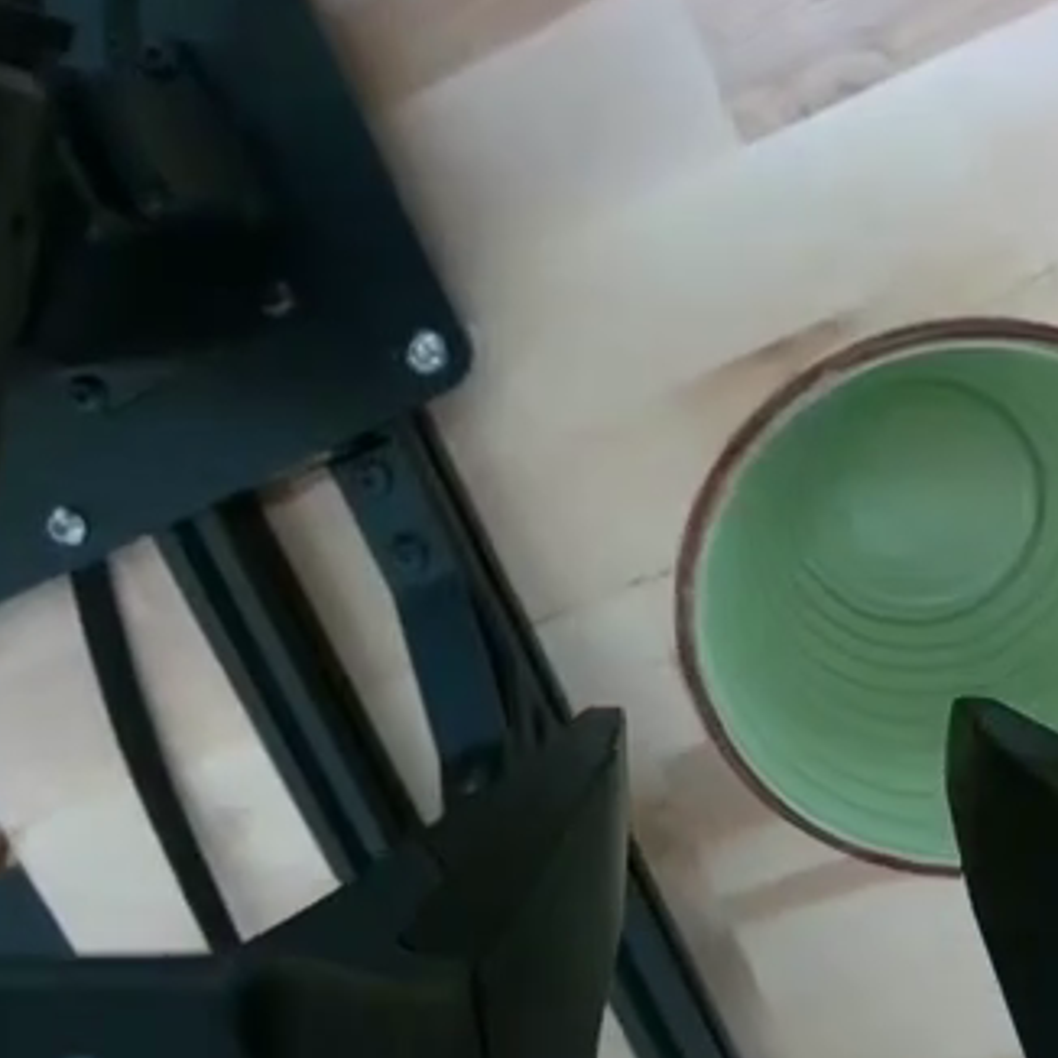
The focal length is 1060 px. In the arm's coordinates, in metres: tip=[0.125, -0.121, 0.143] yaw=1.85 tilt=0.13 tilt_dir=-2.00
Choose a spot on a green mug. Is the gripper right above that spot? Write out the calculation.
Green mug: at (975, 595)
Where the gripper would land: (792, 479)
Offset right in the image: about 0.045 m
Offset up in the image: about -0.027 m
Image right, in the arm's axes = (cos(yaw), sin(yaw)) = (cos(1.85), sin(1.85)) = (-0.276, 0.961)
Image up, in the arm's axes = (-sin(yaw), cos(yaw)) = (-0.961, -0.276)
Move = offset right * image right + offset up * image up = 0.045 * (-0.276, 0.961) + (-0.027) * (-0.961, -0.276) = (0.014, 0.051) m
Target = tip + move = (0.125, -0.121) + (0.014, 0.051) = (0.139, -0.070) m
Distance to move = sqrt(0.014^2 + 0.051^2) = 0.053 m
Lined up (within 0.02 m)? 0.053 >= 0.02, so no
